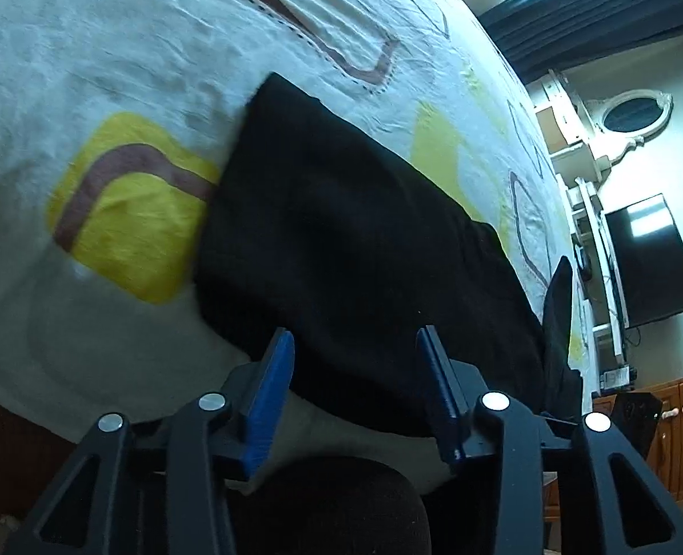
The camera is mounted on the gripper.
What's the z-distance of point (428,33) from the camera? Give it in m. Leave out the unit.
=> 0.545
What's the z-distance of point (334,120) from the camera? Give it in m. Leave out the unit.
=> 0.233
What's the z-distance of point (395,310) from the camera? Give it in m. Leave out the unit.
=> 0.231
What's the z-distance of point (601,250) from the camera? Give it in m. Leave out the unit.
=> 1.698
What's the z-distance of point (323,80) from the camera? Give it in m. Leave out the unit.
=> 0.266
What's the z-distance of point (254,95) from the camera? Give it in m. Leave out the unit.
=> 0.199
